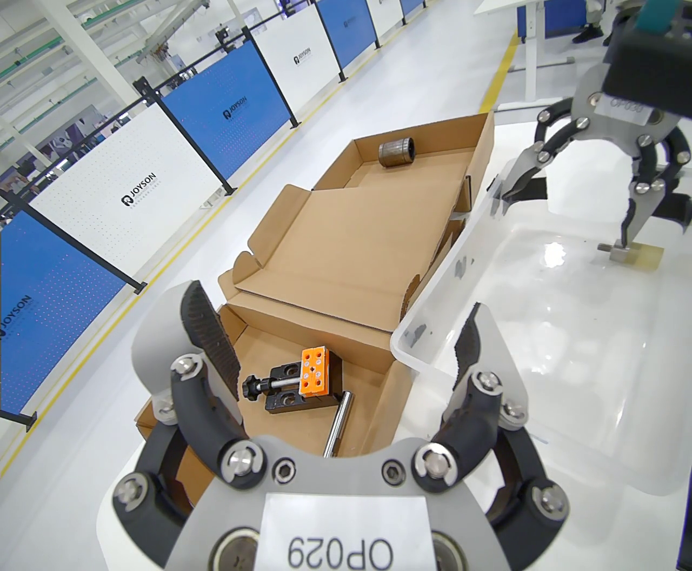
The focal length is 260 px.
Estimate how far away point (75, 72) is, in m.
2.357
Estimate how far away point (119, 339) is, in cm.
201.5
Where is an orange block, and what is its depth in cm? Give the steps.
Position in the image: (315, 359)
Edge pixels: (314, 347), (314, 396)
Apparent size = 396 - 347 = 49 px
Physical size ≈ 5.6 cm
Distance = focal length × physical size / apparent size = 260 × 5.6 / 49 = 29.7 cm
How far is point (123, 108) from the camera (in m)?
2.207
